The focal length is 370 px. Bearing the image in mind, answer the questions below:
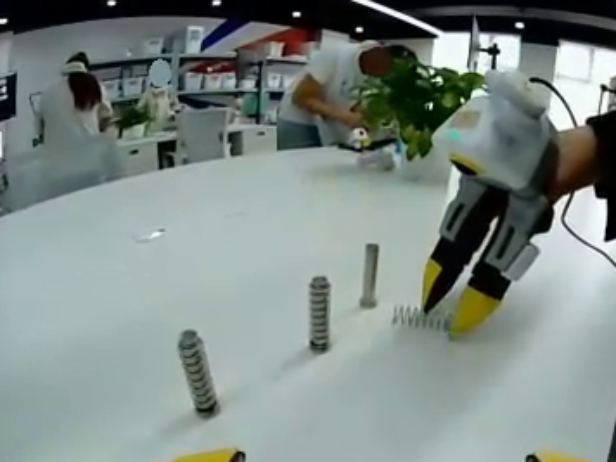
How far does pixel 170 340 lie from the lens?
0.28 m

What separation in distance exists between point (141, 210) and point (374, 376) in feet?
1.92

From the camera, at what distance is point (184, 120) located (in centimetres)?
248.9

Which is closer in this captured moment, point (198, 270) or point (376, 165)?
point (198, 270)

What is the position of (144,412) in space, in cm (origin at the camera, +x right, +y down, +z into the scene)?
(-11.5, 11.1, 20.4)

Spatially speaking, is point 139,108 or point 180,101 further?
point 180,101

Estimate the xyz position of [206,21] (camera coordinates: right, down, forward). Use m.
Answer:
(-1.669, -3.131, 4.700)

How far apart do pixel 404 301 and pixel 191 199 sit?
1.732 ft

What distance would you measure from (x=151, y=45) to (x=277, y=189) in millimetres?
4982

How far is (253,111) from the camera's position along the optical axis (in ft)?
13.75

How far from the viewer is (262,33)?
17.003ft

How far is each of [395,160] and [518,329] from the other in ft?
2.75

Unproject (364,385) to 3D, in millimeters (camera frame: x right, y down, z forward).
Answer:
(35, 103, 227)

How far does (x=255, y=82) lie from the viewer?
448.5 cm

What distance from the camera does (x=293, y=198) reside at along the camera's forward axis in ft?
2.31

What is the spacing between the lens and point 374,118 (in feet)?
3.01

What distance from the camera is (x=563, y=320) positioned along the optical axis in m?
0.29

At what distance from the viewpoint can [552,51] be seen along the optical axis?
12.807ft

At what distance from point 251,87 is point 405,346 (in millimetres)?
4749

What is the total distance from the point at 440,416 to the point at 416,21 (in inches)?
238.29

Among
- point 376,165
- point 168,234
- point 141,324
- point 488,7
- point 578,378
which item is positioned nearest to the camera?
point 578,378

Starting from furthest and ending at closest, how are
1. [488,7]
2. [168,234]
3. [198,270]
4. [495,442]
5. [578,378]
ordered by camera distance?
1. [488,7]
2. [168,234]
3. [198,270]
4. [578,378]
5. [495,442]
